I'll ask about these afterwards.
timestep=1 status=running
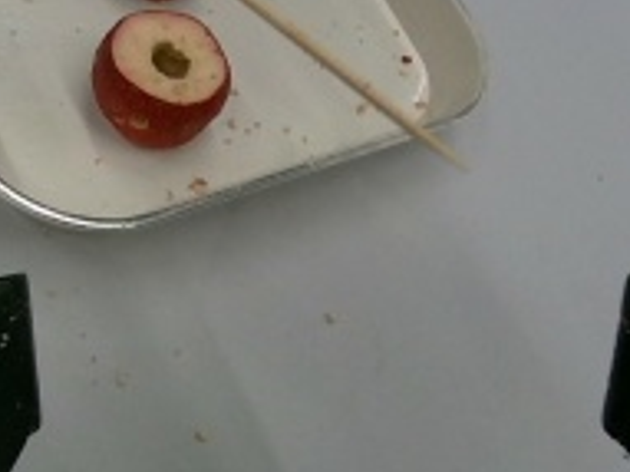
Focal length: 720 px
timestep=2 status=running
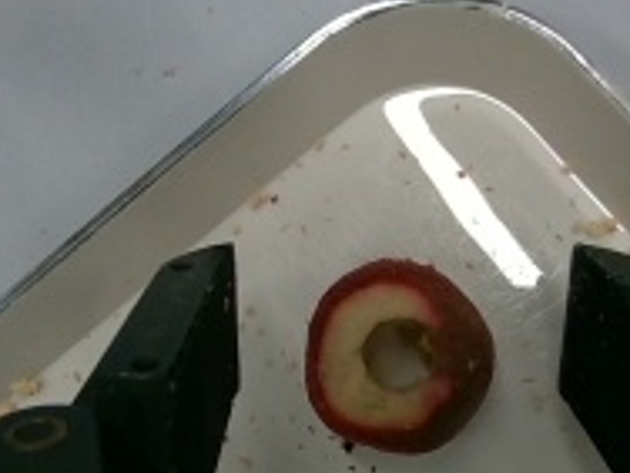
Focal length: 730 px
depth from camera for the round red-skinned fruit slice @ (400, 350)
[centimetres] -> 10.8cm
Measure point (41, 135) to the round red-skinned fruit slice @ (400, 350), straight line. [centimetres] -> 8.5cm
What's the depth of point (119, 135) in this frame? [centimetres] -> 14.3cm
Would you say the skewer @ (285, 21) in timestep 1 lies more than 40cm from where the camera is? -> Nope
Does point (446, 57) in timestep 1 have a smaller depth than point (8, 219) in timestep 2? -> Nope
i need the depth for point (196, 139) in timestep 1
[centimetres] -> 17.6cm
